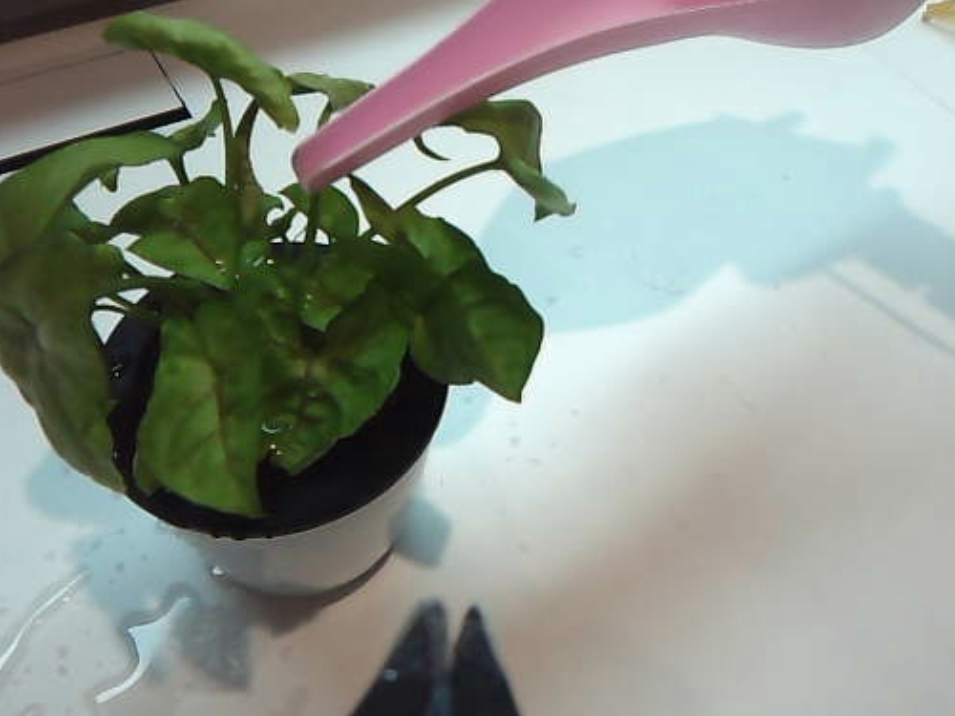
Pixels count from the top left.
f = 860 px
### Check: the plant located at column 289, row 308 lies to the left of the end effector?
yes

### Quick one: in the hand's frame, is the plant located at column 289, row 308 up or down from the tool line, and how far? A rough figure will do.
5 cm down.

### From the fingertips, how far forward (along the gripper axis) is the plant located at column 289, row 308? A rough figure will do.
Approximately 16 cm.

